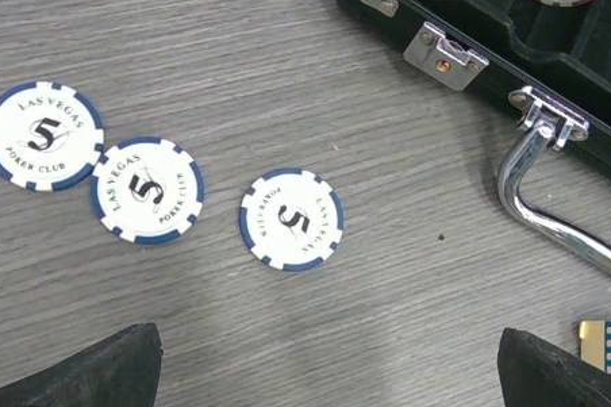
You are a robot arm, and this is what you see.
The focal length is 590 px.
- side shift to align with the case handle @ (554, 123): 87 mm to the right
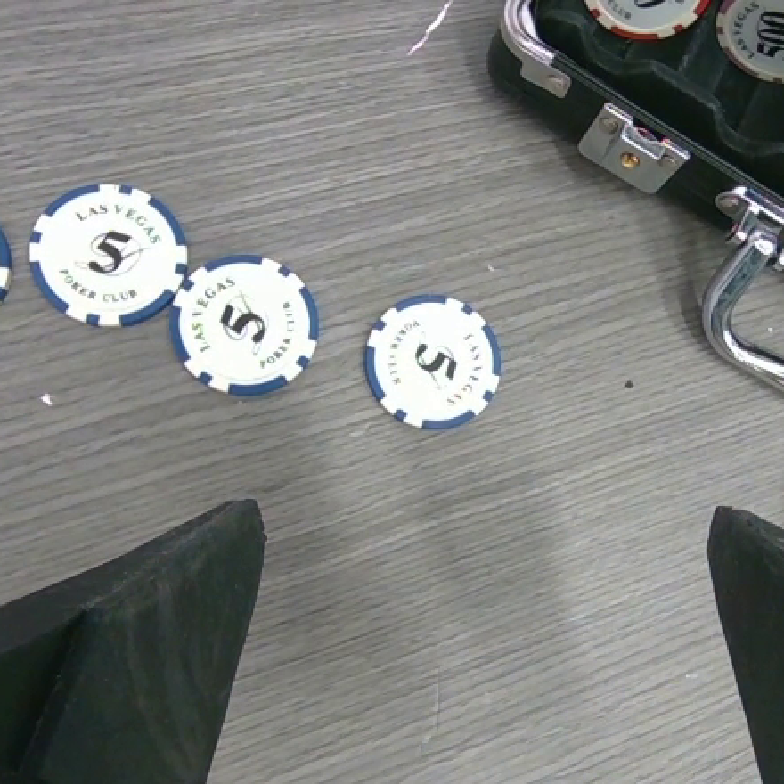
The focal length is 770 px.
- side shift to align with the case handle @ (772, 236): 85 mm to the right
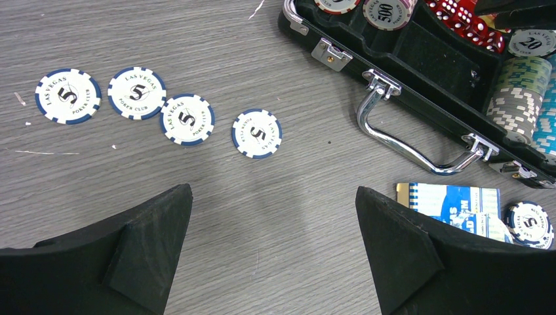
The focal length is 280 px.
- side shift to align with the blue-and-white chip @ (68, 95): 143 mm to the left
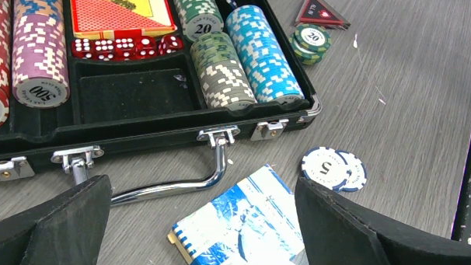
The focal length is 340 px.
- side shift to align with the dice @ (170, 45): 31 mm to the left
